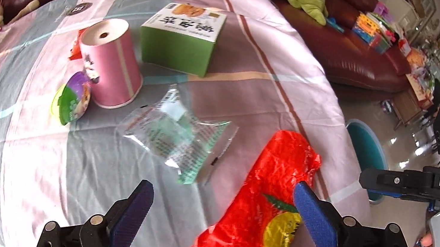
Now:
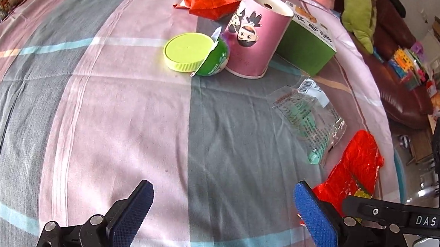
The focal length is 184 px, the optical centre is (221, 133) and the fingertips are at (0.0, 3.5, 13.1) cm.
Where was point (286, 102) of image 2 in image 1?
[136, 127]
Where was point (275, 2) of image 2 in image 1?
[114, 26]
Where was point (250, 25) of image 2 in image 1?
[88, 64]
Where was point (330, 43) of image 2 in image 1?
[207, 34]
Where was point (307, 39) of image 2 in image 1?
[176, 41]
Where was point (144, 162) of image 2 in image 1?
[43, 201]
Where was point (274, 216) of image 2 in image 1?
[139, 242]
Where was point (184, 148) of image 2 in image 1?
[64, 186]
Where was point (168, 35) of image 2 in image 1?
[59, 85]
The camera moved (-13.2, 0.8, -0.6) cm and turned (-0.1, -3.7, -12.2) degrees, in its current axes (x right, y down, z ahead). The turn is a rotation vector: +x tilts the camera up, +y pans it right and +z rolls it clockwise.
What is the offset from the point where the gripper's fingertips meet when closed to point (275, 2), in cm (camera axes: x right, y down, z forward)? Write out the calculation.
Same point in image 1: (114, 26)
Lens distortion: too large to triangulate
Estimated depth ≈ 15.5 cm
Right of the camera ≈ 5.8 cm
Down from the camera ≈ -14.2 cm
Offset = (right, down, depth) − fingertips = (5.8, -14.2, 15.5) − (0.0, 3.5, 13.1) = (5.8, -17.7, 2.4) cm
Between the fingers? no
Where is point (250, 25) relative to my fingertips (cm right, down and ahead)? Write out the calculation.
Same point in image 1: (88, 64)
Lens distortion: too large to triangulate
Estimated depth ≈ 15.1 cm
Right of the camera ≈ 2.7 cm
Down from the camera ≈ -10.3 cm
Offset = (right, down, depth) − fingertips = (2.7, -10.3, 15.1) − (0.0, 3.5, 13.1) = (2.7, -13.8, 2.0) cm
Between the fingers? no
